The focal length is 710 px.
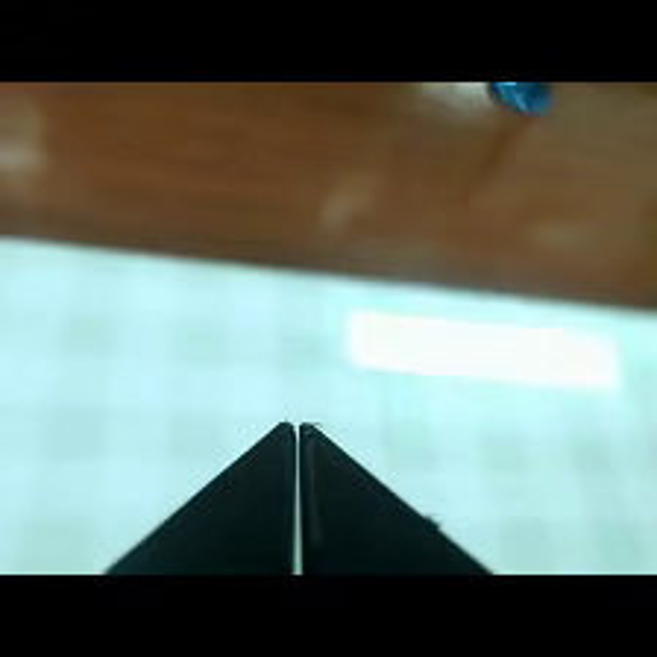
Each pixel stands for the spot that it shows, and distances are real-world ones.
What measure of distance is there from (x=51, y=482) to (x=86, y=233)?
0.20m

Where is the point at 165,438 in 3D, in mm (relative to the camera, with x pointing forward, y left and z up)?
(454, 91, -64)

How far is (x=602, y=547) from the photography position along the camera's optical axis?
0.50 m

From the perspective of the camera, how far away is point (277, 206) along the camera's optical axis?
23.17 inches

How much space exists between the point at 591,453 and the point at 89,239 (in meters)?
0.42

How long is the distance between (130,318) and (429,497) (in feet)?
0.80

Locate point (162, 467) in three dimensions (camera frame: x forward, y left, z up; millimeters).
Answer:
(442, 90, -80)

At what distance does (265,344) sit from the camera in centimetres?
51.9

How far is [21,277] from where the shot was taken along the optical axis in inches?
19.44

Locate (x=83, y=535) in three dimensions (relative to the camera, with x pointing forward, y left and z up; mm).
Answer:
(405, 128, -112)

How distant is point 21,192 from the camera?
52.4 cm

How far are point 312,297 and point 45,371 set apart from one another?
207 mm

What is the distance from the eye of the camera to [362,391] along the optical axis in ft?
1.70

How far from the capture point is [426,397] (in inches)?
20.93

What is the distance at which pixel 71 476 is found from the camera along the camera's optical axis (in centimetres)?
42.4

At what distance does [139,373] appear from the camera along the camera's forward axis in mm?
477

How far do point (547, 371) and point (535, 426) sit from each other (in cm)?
6.0

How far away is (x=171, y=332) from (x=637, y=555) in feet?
1.21
